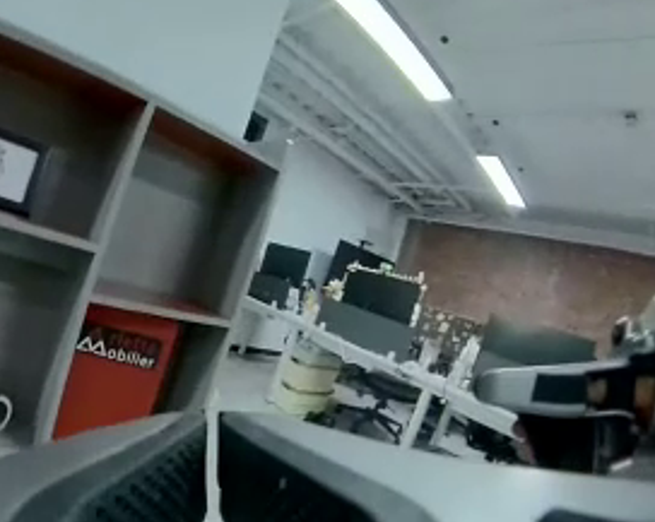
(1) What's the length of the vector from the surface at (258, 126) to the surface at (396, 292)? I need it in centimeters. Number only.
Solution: 238
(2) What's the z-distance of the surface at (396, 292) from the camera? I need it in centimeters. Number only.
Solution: 267
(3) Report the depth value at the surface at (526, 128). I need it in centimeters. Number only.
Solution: 316
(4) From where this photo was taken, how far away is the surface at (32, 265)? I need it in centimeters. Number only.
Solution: 43
